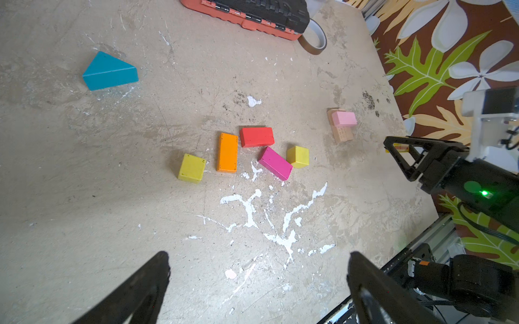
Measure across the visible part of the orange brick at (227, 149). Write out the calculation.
Physical size ≈ 5.9 cm
Edge pixels: (226, 172), (229, 134)
Apparent size = √((229 − 226)² + (172 − 134)²) = 38 px
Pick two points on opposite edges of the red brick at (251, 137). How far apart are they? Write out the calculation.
Physical size ≈ 6.1 cm
Edge pixels: (240, 138), (273, 136)
Apparent size = √((273 − 240)² + (138 − 136)²) = 33 px
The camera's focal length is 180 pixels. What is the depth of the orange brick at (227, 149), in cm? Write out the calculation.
Distance = focal length × physical size / apparent size = 180 × 5.9 / 38 = 27.9 cm
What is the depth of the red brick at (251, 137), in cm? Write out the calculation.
Distance = focal length × physical size / apparent size = 180 × 6.1 / 33 = 33.3 cm
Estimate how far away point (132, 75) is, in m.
0.25
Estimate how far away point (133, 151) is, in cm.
24.5
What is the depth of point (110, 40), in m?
0.26
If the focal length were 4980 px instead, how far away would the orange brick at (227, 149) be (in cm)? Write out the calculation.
Distance = focal length × physical size / apparent size = 4980 × 5.9 / 38 = 773.2 cm
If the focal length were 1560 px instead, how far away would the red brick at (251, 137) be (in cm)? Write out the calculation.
Distance = focal length × physical size / apparent size = 1560 × 6.1 / 33 = 288.4 cm
